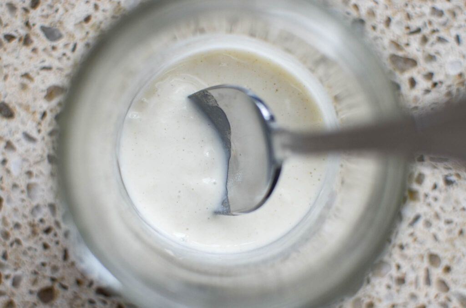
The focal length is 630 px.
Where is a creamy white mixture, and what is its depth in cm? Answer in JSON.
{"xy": [198, 158], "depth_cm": 18.5}
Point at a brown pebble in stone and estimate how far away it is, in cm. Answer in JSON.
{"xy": [402, 62], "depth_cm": 20.4}
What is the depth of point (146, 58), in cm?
18.2
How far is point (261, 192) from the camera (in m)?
0.180
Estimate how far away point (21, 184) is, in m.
0.198
